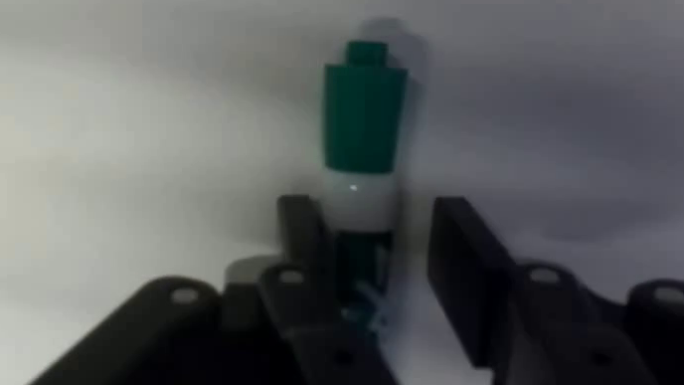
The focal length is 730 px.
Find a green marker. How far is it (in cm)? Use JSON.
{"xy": [363, 97], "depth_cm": 15.8}
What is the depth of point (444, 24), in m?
0.171
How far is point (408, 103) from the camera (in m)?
0.173
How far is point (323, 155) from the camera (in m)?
0.169
